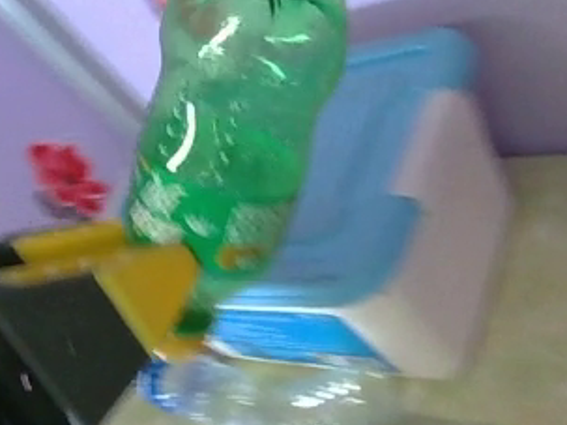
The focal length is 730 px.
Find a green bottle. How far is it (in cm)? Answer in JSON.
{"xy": [253, 40], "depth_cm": 22.3}
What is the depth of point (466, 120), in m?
0.53
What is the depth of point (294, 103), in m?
0.23
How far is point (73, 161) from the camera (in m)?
0.88
